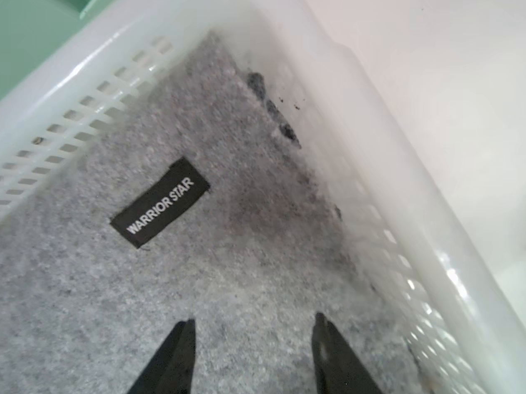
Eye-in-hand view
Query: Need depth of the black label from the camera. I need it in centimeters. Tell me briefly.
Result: 12.8 centimeters.
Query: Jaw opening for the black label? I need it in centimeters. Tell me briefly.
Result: Maybe 1.8 centimeters.
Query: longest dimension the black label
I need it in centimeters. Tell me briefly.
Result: Looks like 4.8 centimeters.
